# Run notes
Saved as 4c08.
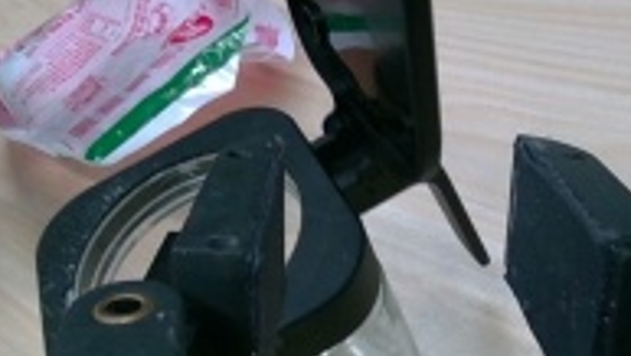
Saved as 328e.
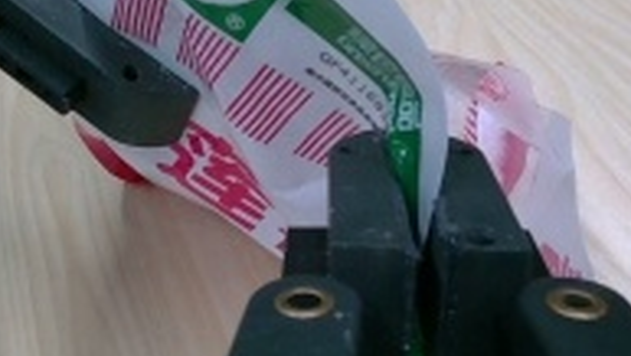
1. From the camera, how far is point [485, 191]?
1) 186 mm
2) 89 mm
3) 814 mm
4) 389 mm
2)
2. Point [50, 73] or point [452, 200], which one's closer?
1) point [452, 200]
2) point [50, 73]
1)
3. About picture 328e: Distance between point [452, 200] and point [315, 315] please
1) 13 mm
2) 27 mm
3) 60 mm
2)
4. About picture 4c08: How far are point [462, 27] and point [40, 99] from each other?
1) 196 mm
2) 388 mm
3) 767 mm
1)
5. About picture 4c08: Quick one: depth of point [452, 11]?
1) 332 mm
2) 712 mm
1)
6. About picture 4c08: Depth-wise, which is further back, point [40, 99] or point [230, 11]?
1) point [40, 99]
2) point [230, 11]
1)
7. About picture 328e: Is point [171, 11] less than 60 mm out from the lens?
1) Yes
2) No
2)
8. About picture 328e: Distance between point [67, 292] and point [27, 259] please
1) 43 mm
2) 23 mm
2)
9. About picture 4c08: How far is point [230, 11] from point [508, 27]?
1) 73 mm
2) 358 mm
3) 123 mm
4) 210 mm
3)
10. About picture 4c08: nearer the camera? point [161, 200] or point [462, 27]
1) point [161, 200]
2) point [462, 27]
1)
